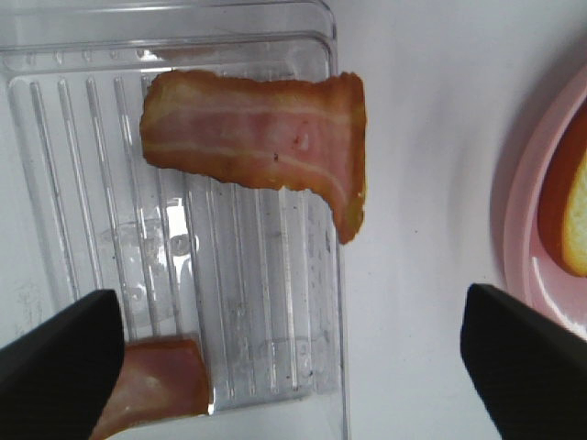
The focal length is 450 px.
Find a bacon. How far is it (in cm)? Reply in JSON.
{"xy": [161, 384], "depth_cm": 22.2}
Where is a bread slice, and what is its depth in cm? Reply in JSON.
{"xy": [563, 196], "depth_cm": 21.4}
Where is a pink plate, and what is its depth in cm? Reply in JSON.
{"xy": [537, 281], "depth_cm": 23.6}
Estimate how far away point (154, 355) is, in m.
0.218
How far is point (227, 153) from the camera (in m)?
0.195
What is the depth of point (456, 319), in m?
0.246
